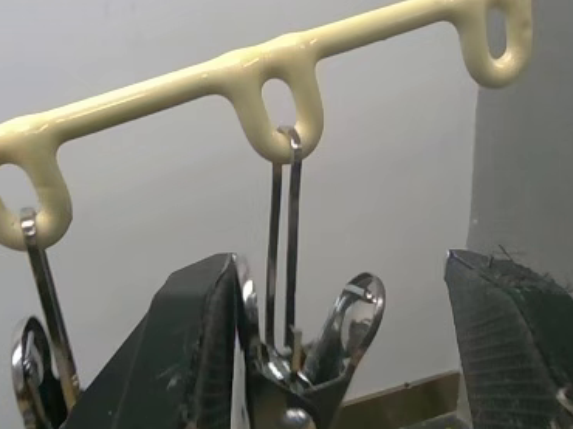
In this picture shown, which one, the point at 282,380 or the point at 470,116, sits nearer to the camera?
the point at 282,380

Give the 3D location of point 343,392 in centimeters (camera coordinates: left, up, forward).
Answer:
(-0.9, -2.8, 9.7)

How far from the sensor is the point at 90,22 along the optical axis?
0.719 meters

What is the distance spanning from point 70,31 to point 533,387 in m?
0.744

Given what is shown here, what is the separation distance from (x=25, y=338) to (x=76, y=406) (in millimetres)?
67

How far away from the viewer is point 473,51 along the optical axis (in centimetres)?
13.4

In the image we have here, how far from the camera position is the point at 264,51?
0.113 meters

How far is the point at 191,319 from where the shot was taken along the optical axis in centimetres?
7.9

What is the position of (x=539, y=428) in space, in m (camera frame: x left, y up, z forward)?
(-0.029, -0.024, 0.069)

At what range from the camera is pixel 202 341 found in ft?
0.246

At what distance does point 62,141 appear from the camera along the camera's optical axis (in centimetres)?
10.8

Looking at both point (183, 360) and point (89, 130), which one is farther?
point (89, 130)

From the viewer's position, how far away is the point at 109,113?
10.8 cm

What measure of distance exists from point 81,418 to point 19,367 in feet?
0.212

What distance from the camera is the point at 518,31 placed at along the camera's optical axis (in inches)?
5.46

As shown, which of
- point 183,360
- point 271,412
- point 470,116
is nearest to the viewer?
point 183,360

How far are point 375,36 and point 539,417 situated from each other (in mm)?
83

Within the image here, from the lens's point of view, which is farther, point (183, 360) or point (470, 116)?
point (470, 116)

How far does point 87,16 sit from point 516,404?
2.422 feet

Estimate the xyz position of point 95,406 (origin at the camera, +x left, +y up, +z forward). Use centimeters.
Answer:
(2.1, -2.1, 6.7)

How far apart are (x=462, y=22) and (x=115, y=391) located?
0.341 feet

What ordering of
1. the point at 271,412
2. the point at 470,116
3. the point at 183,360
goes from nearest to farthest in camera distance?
1. the point at 183,360
2. the point at 271,412
3. the point at 470,116

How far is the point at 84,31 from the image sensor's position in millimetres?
720
